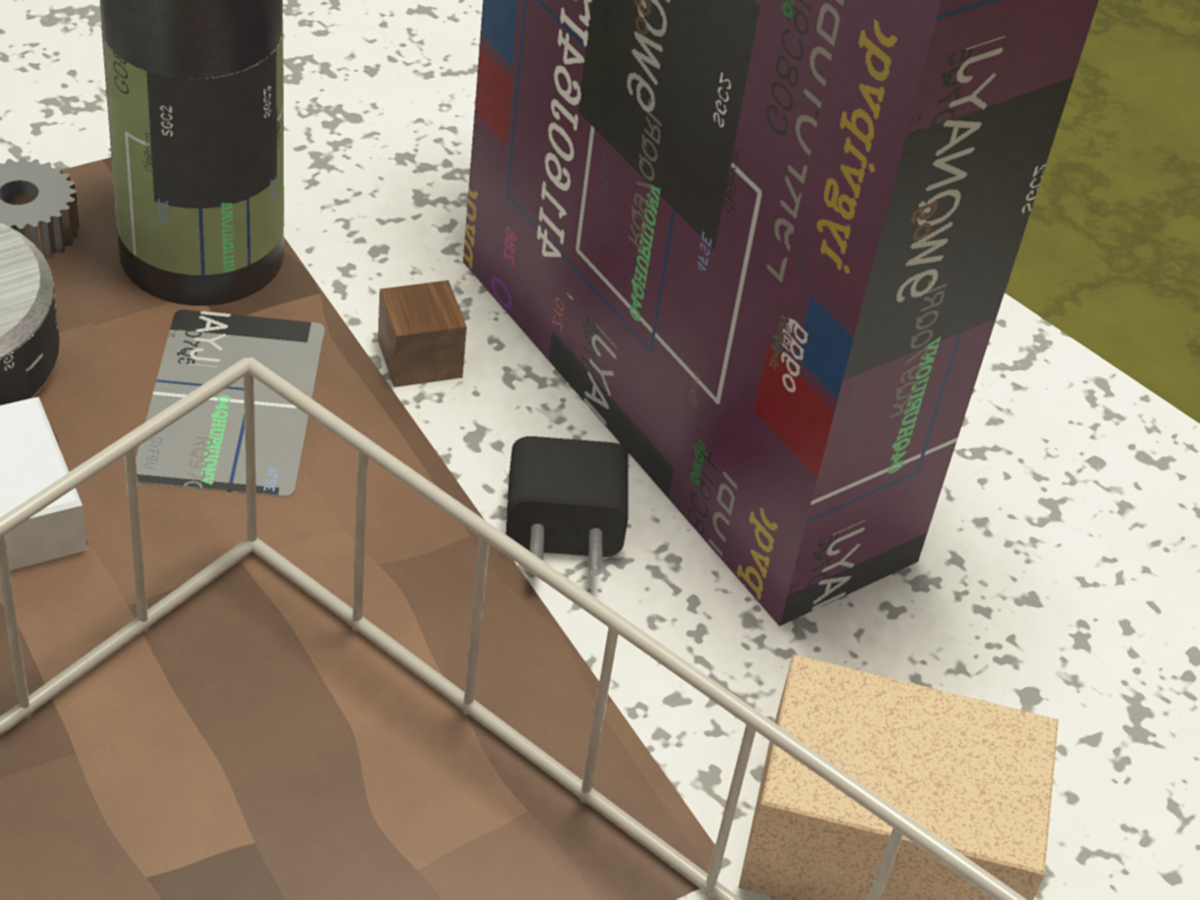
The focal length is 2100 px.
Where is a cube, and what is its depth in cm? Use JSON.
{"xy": [421, 333], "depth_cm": 72.4}
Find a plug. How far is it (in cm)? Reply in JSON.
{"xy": [568, 497], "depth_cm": 67.4}
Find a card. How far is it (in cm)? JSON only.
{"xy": [219, 422], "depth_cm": 71.7}
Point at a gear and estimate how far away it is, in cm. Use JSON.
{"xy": [39, 204], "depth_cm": 76.1}
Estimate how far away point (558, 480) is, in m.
0.679
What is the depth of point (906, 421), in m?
0.637
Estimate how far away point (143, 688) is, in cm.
63.6
